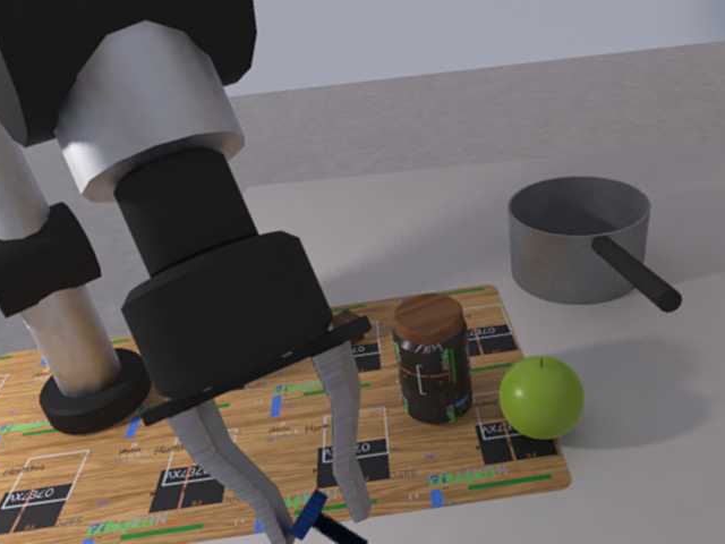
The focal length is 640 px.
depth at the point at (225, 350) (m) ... 0.218
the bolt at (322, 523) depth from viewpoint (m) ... 0.251
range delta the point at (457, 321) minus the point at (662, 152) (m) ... -0.523
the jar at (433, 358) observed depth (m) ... 0.574
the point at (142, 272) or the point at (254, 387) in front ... point at (254, 387)
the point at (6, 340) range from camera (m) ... 2.435
